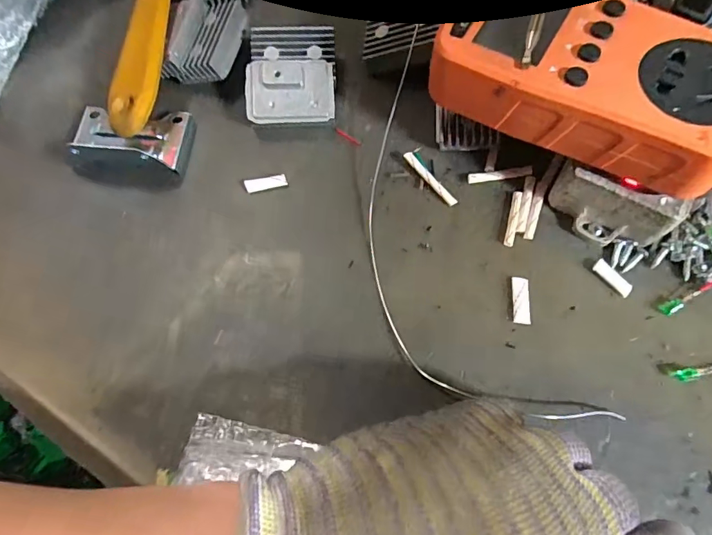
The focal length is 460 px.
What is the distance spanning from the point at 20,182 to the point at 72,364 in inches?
4.20

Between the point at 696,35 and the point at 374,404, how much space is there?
0.200 meters

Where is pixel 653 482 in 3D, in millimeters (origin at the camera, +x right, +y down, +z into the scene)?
(123, 89, 191)

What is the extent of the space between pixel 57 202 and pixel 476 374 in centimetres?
22.5

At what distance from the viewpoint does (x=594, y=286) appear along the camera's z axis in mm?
220

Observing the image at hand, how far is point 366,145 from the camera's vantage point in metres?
0.252

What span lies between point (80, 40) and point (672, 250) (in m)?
0.350

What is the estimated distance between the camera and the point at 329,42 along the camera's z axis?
0.251 meters

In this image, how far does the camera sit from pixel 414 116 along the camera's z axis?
0.837 feet

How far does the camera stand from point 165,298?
0.221 meters

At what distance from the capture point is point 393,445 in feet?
0.512

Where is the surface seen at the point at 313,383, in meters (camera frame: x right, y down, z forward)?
(-0.019, 0.052, 0.208)

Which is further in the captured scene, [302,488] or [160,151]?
[160,151]

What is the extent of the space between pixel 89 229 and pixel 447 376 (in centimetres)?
19.0

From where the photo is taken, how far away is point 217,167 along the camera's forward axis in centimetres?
24.4

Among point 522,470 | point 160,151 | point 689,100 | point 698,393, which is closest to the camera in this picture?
point 522,470

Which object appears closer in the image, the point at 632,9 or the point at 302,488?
the point at 302,488

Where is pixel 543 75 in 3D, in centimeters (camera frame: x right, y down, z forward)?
(7.4, -7.6, 18.2)

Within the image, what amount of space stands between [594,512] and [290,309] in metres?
0.142

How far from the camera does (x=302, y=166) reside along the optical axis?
0.246 meters

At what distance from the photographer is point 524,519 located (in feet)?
0.416

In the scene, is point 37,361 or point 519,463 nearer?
point 519,463

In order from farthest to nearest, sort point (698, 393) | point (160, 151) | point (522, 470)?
point (160, 151), point (698, 393), point (522, 470)
